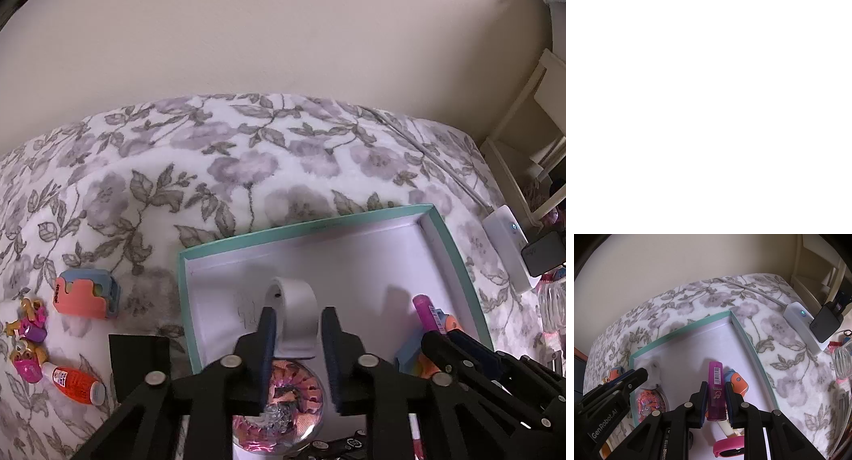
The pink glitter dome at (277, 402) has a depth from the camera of 12.5 centimeters.
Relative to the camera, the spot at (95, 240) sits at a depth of 19.5 centimeters.
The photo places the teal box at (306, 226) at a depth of 18.8 centimeters.
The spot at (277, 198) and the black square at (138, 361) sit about 18.1 centimeters from each other.
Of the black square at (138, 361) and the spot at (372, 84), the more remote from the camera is the spot at (372, 84).
